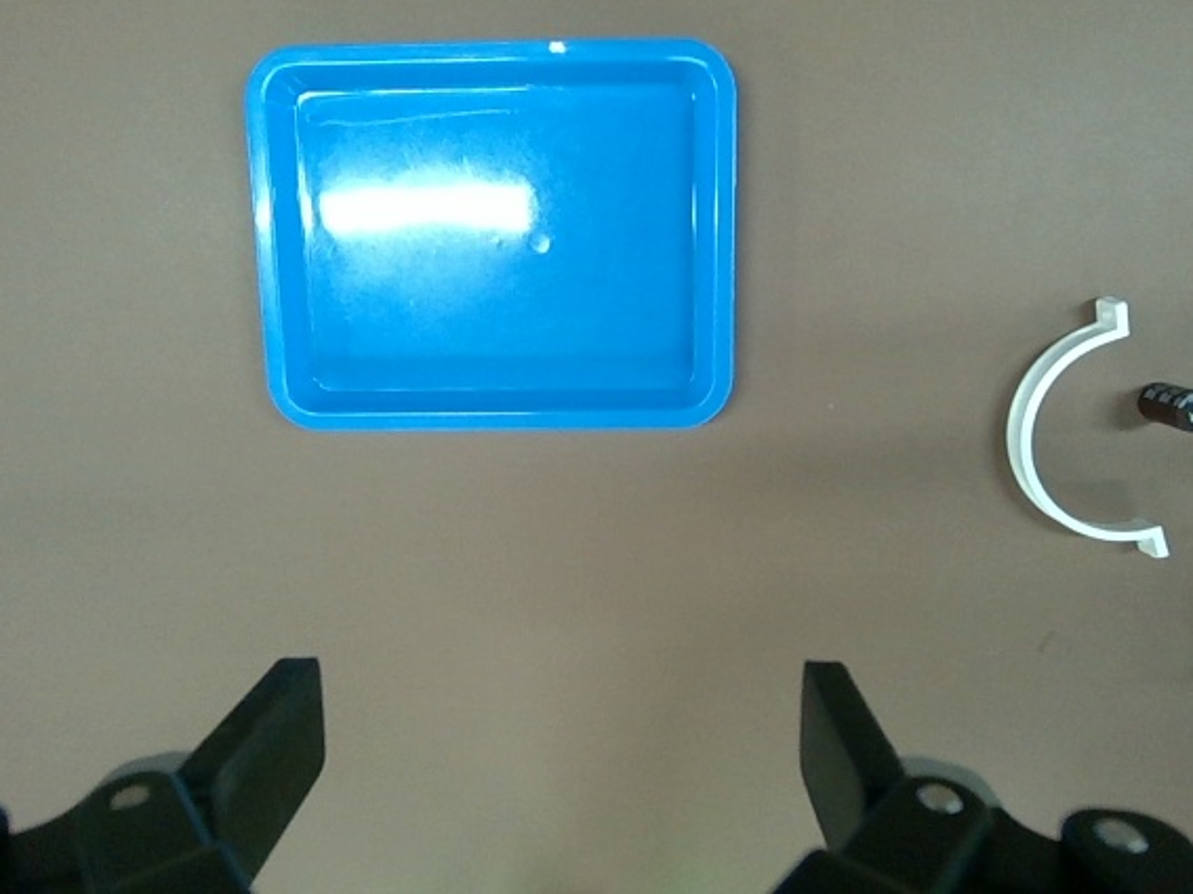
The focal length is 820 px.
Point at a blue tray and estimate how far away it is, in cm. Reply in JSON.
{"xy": [495, 219], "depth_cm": 58.7}
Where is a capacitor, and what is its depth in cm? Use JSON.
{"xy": [1183, 409], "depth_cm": 55.5}
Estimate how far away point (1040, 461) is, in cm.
61.3
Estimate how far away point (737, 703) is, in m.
0.649
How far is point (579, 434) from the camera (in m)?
0.613
